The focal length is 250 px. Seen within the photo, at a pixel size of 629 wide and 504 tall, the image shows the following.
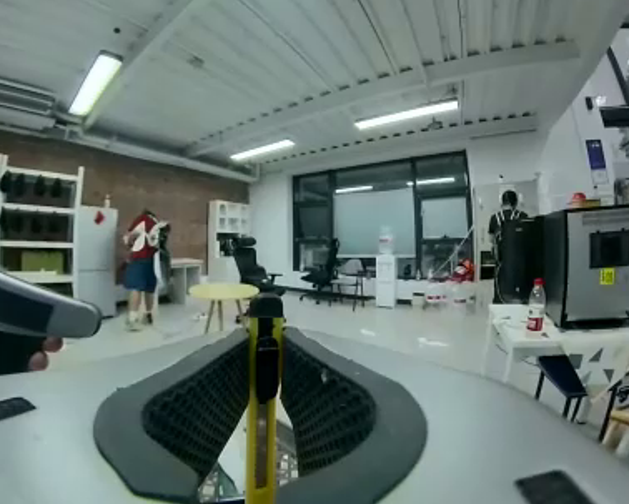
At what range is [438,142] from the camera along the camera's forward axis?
3.89 m

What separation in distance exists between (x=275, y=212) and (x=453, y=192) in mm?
3392

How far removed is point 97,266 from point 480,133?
19.365 ft

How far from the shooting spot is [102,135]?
2.53m

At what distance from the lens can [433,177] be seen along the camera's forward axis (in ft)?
13.48

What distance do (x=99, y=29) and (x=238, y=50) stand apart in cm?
128.2

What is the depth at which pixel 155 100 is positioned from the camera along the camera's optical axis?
7.672ft

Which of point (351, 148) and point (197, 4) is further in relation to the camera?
point (351, 148)

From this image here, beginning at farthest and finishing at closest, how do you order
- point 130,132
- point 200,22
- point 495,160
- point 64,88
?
point 495,160 → point 130,132 → point 64,88 → point 200,22

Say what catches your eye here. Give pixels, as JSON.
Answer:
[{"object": "utility knife", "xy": [257, 403]}]

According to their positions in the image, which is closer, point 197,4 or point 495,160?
point 197,4

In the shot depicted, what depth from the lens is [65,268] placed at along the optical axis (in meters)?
2.29

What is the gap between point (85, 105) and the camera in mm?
1575

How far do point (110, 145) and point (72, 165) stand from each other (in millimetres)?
692

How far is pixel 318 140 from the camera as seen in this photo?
426.2 cm

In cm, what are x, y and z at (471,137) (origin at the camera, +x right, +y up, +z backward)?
(260.7, 172.8, -358.5)

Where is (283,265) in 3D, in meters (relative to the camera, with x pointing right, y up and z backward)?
(-0.626, -0.282, -5.203)

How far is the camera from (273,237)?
526.0cm
